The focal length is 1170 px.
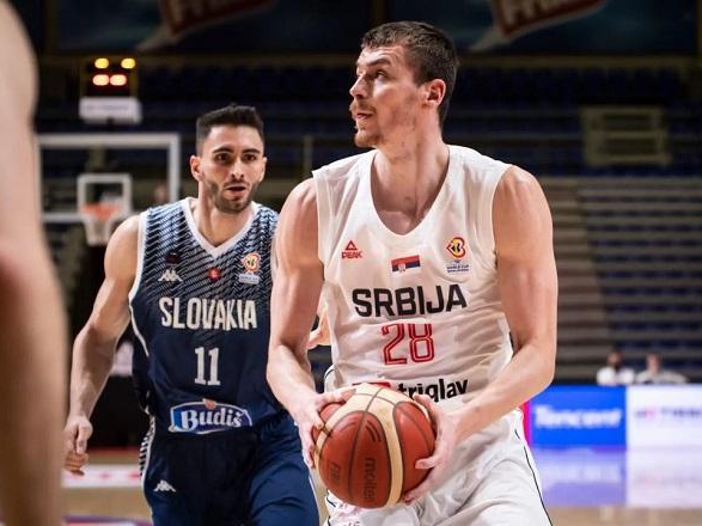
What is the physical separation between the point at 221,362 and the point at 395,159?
45.8 inches

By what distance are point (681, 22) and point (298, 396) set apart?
52.8 ft

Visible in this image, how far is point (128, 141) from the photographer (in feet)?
37.4

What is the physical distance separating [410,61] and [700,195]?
14.5m

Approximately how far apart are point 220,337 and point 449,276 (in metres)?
1.19

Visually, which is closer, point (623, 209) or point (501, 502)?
point (501, 502)

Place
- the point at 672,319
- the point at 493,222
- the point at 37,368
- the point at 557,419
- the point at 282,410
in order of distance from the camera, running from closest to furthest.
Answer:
the point at 37,368 → the point at 493,222 → the point at 282,410 → the point at 557,419 → the point at 672,319

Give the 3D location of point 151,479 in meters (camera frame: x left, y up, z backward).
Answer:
(0.70, -0.76, -4.08)

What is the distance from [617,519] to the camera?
7.70 metres

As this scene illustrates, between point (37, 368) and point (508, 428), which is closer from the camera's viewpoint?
point (37, 368)

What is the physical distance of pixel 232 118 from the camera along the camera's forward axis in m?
4.39

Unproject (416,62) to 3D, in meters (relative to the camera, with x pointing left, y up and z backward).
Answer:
(-0.19, 0.57, -3.30)

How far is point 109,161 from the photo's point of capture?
49.7ft

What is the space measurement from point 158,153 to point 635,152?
7.26 metres

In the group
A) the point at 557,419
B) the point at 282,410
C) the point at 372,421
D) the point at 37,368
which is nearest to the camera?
the point at 37,368

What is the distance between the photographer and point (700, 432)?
1279 centimetres

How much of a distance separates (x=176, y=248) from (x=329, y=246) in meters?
1.19

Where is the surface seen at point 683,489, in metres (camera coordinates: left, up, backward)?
(-2.62, -1.78, -9.17)

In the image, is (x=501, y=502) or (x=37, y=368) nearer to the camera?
(x=37, y=368)

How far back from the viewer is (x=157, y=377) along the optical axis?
4.13 metres

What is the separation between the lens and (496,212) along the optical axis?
125 inches

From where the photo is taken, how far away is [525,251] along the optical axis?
3.13m

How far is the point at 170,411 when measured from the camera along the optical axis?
410 cm
